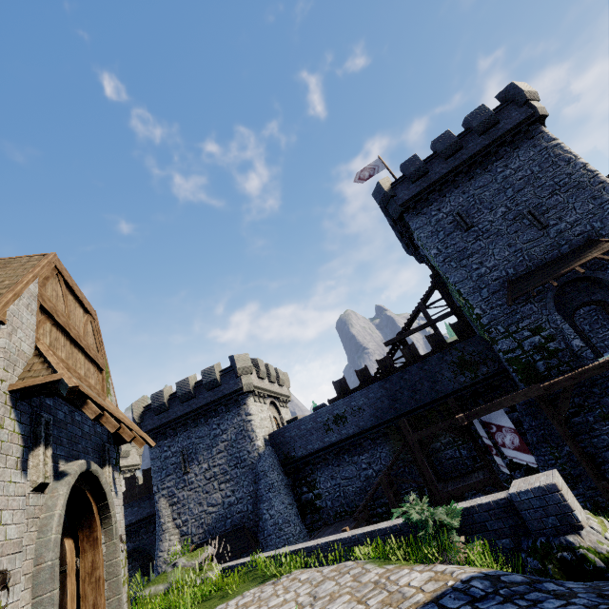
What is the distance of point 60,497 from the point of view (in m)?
5.52

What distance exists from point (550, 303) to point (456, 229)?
279 inches

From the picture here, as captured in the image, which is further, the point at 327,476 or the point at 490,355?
the point at 327,476

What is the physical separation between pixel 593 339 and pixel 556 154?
43.3 ft

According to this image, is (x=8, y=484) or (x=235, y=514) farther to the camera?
(x=235, y=514)

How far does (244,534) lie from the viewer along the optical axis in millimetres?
20891

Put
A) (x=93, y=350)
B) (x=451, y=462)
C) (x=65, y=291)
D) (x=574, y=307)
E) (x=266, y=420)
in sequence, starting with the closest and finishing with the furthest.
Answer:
(x=65, y=291) → (x=93, y=350) → (x=574, y=307) → (x=451, y=462) → (x=266, y=420)

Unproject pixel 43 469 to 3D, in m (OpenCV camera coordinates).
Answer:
(-4.58, 2.90, 5.34)

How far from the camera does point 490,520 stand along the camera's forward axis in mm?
7176

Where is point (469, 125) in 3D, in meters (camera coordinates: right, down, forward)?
(11.51, -12.51, 21.23)

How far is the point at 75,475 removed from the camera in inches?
243

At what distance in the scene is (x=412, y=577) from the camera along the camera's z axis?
499 cm

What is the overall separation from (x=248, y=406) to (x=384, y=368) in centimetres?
1125

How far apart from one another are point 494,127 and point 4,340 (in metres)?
26.8

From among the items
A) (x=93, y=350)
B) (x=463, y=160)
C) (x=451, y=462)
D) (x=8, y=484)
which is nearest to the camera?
(x=8, y=484)

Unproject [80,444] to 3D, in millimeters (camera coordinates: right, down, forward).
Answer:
(-5376, 3367, 7305)

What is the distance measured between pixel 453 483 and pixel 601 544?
1348 centimetres

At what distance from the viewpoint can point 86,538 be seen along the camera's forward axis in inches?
288

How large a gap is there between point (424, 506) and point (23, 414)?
8218 millimetres

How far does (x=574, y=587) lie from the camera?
3.94 m

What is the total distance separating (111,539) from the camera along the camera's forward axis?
7598mm

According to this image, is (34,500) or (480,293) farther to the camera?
(480,293)

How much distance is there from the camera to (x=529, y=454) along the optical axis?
1409cm
